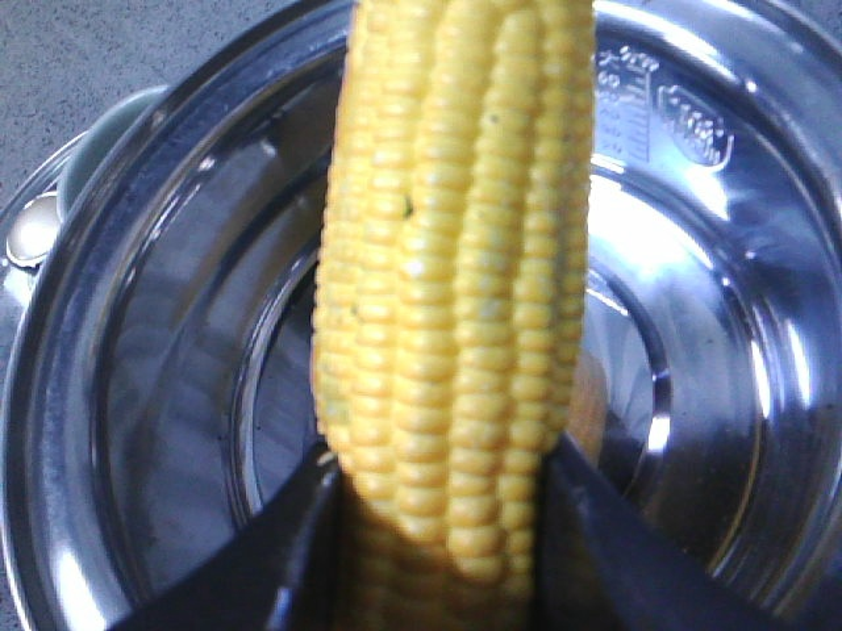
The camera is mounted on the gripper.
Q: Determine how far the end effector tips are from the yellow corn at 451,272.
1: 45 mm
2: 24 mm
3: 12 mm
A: 1: 45 mm
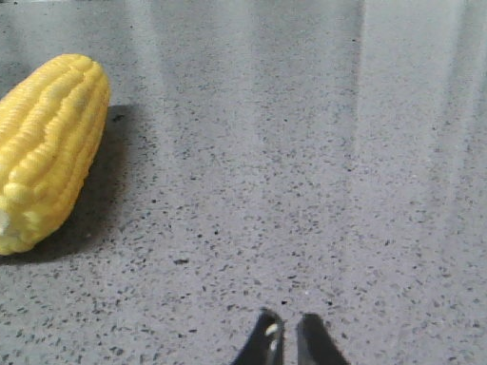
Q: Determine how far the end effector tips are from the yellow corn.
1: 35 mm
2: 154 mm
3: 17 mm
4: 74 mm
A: 2: 154 mm
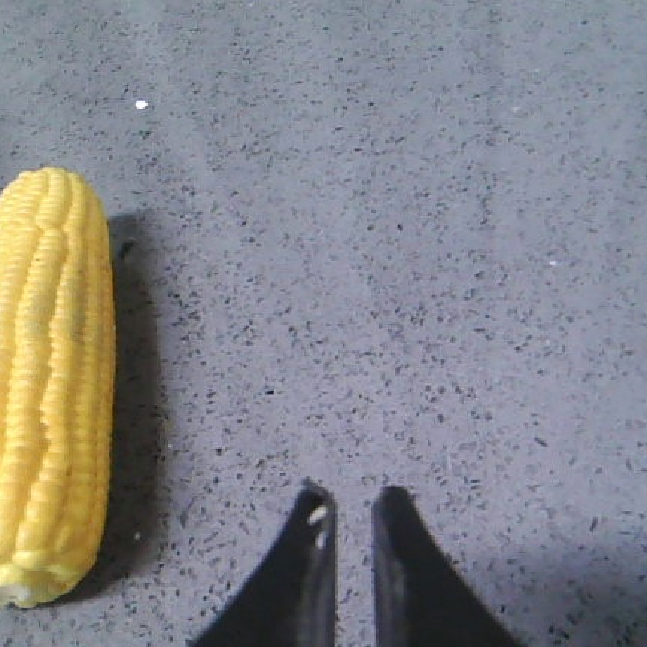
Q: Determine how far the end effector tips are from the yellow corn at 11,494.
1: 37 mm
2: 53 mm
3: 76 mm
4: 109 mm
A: 4: 109 mm
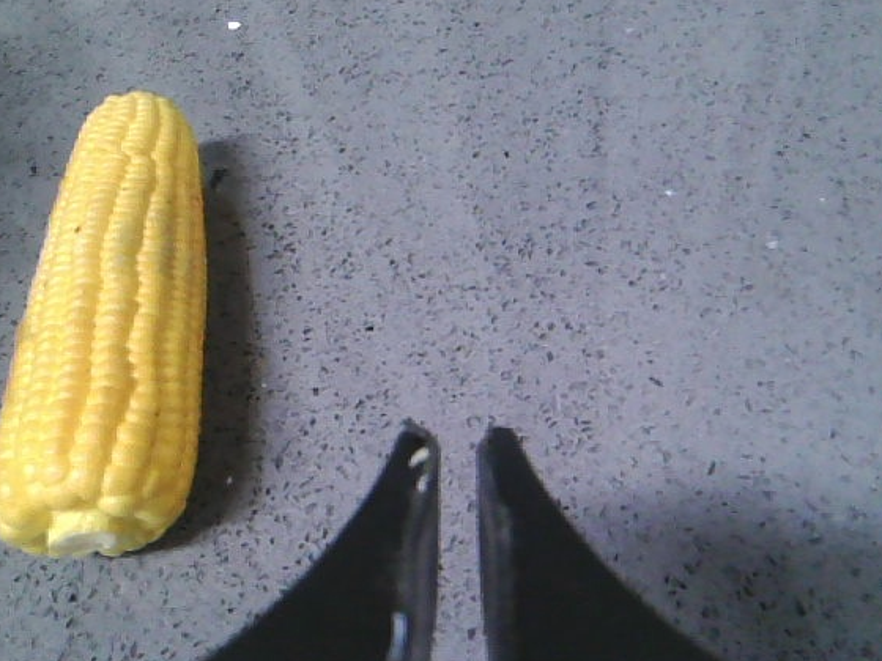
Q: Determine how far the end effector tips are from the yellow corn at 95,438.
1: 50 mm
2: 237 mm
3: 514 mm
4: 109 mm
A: 4: 109 mm
